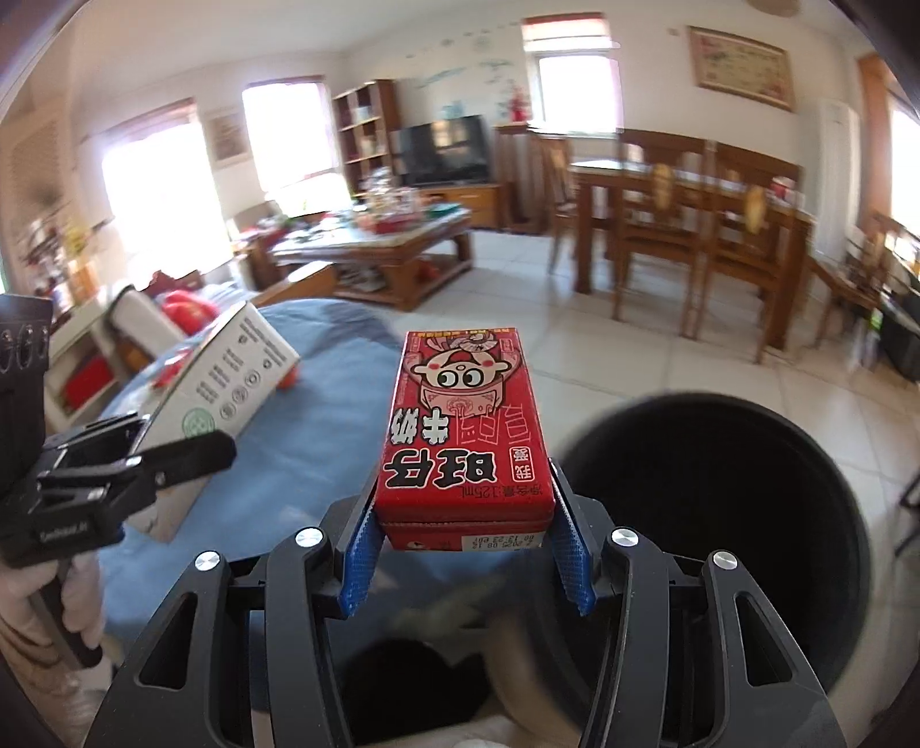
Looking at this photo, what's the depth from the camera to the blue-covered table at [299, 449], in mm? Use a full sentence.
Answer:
The blue-covered table at [299, 449] lies at roughly 279 mm from the camera.
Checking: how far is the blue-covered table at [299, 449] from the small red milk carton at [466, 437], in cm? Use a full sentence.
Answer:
The blue-covered table at [299, 449] and the small red milk carton at [466, 437] sit about 22.7 cm from each other.
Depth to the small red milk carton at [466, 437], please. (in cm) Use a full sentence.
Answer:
The small red milk carton at [466, 437] sits 10.3 cm from the camera.
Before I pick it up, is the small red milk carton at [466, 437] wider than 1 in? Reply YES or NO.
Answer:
YES.
